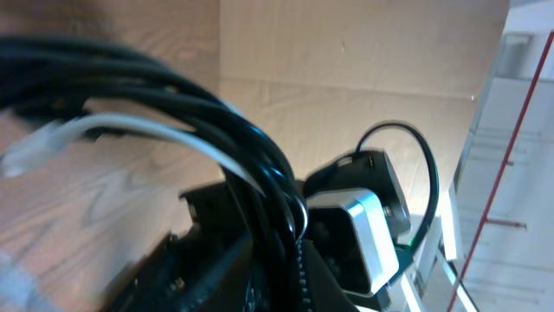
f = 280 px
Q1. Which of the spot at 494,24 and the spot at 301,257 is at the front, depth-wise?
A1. The spot at 301,257.

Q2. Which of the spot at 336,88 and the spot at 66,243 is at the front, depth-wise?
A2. The spot at 66,243.

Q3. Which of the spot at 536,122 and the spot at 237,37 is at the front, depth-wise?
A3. The spot at 237,37.

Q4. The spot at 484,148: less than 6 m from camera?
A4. Yes.

